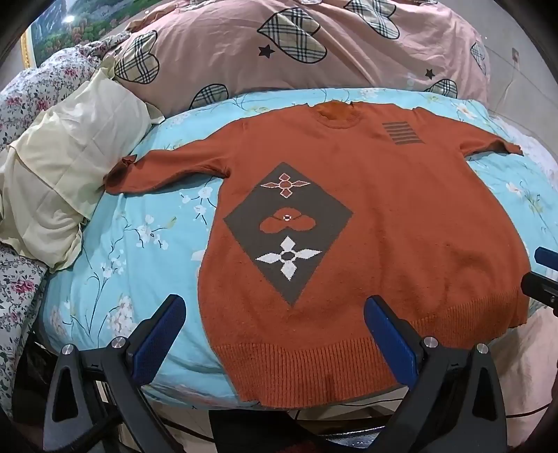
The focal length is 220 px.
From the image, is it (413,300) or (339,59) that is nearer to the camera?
(413,300)

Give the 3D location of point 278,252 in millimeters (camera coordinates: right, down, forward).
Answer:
(5, 20, 251)

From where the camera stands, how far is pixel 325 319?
19.7 centimetres

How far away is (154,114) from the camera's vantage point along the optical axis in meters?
0.560

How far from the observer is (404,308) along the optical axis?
0.175m

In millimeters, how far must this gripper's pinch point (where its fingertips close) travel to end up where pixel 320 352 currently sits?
95

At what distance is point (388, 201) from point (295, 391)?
0.868ft

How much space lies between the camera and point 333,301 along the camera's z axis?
0.206 metres

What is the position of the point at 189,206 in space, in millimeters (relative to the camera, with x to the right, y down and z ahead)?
(-140, -47, 335)

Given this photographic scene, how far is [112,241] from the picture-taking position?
12.05 inches

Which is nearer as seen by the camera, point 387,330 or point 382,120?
point 387,330

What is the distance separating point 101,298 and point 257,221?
10.62 inches

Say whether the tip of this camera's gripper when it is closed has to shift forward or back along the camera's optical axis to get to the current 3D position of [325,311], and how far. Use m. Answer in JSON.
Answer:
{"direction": "forward", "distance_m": 0.071}

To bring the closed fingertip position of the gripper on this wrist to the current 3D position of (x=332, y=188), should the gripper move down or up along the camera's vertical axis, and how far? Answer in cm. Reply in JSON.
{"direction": "up", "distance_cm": 10.5}

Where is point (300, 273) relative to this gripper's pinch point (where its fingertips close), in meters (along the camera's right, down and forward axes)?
(0.028, 0.006, 0.099)

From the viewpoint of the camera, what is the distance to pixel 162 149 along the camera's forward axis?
449 mm

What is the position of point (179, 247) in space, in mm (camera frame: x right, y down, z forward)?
(-133, 17, 280)

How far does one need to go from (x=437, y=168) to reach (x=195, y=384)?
0.496 m

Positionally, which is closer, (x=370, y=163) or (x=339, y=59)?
(x=370, y=163)

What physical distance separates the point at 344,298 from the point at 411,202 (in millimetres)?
180

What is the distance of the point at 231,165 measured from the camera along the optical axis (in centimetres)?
36.0

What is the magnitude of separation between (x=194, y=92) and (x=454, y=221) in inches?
28.52

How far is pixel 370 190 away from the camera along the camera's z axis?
296 millimetres

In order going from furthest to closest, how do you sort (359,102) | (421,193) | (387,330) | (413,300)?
(359,102) → (421,193) → (413,300) → (387,330)

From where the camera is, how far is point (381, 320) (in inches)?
3.49

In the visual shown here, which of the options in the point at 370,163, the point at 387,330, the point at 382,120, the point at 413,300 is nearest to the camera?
the point at 387,330

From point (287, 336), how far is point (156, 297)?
0.168 metres
